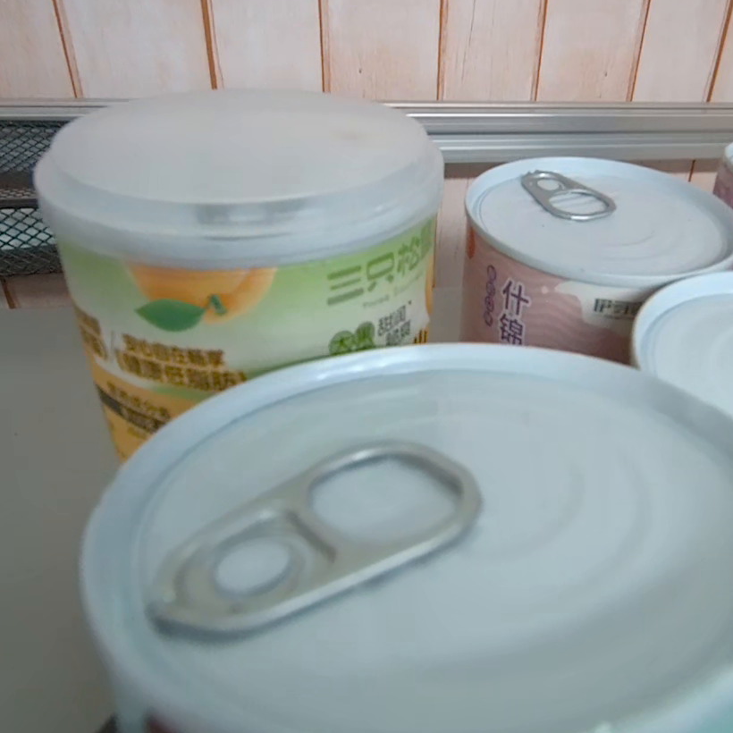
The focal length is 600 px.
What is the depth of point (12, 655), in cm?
12.1
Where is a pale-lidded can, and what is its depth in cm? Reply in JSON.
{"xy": [236, 211], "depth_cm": 9.3}
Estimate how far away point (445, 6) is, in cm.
37.6
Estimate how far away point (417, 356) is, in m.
0.099
